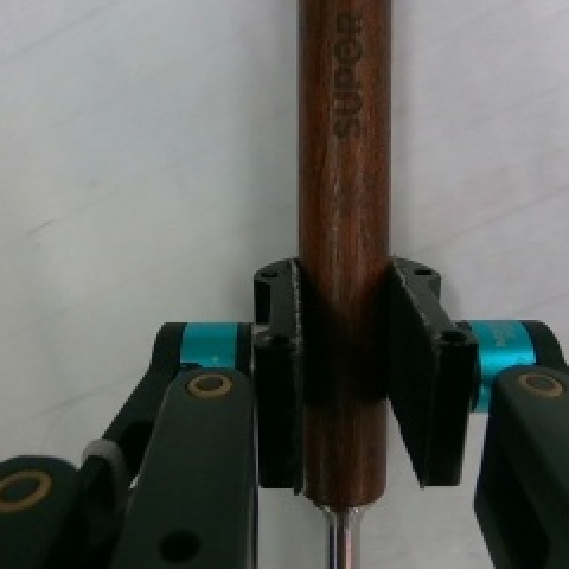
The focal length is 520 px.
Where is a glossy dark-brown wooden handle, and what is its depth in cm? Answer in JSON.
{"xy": [342, 24], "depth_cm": 8.3}
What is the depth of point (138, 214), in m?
0.12
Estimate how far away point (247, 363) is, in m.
0.07
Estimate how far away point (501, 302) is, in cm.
10.8
